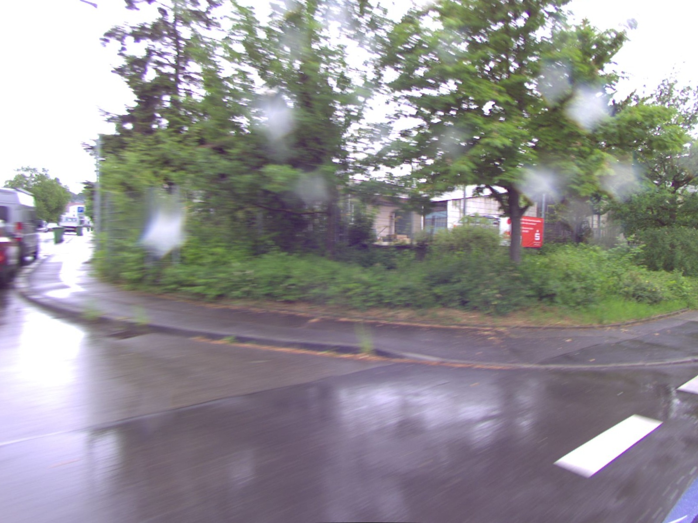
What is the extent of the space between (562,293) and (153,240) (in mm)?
9255

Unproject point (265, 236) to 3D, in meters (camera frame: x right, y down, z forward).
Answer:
(-1.97, -0.56, 10.29)

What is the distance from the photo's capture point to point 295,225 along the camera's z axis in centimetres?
1147

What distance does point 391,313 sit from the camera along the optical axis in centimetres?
809

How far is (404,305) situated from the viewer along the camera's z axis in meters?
8.29

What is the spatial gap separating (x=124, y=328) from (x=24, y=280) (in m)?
6.04

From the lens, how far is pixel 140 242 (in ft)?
31.0

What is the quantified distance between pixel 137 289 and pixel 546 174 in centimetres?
876

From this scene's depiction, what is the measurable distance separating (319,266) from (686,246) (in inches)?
537

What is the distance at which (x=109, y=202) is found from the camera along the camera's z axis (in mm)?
10980

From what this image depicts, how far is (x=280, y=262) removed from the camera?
8931 mm

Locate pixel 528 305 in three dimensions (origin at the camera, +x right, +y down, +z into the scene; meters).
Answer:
(3.61, 0.85, 8.55)

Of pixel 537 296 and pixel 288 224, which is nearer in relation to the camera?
pixel 537 296

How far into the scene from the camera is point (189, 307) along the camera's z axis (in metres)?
8.26

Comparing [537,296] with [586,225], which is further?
[586,225]

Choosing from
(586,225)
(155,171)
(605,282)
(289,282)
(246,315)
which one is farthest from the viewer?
(586,225)

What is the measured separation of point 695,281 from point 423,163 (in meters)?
10.6

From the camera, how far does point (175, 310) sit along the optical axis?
770 cm

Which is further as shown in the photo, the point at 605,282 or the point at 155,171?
the point at 155,171

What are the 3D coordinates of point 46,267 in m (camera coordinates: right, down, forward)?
(-9.39, 0.18, 13.95)

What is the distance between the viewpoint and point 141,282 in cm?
979

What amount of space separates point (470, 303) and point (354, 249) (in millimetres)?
4533

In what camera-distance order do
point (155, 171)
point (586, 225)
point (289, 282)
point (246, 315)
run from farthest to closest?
point (586, 225) → point (155, 171) → point (289, 282) → point (246, 315)
